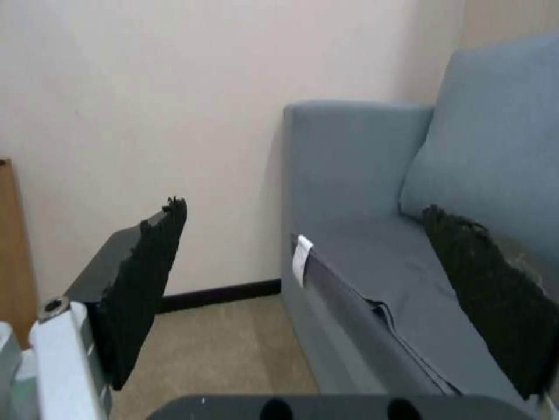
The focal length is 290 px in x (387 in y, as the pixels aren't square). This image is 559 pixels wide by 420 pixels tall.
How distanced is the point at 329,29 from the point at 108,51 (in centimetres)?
73.6

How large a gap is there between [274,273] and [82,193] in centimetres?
70.0

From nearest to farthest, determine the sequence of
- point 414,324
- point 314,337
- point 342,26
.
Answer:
1. point 414,324
2. point 314,337
3. point 342,26

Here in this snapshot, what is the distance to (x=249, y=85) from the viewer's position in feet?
3.253

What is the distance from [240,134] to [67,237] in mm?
618

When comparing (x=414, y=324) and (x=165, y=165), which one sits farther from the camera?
(x=165, y=165)

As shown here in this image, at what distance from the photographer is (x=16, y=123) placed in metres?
0.822

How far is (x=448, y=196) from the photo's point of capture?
0.800m

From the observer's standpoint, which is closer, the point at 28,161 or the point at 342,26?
the point at 28,161

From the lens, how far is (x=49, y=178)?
86.6 centimetres

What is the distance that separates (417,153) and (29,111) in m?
1.207

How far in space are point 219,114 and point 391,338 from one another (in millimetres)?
773

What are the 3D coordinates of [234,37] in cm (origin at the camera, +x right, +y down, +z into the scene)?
(-15.4, -43.9, 94.8)

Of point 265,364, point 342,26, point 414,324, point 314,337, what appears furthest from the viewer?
point 342,26

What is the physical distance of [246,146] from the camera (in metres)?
1.027

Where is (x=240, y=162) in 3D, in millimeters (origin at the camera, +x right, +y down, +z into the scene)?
(-144, -133, 1031)

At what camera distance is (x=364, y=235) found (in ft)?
2.663

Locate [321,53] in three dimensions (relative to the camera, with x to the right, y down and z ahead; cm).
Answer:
(15.2, -43.4, 104.0)

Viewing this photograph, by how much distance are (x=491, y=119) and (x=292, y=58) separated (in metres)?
0.627

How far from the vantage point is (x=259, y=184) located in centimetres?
106.7

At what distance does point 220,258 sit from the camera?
1075 mm

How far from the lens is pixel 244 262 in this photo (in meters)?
1.108
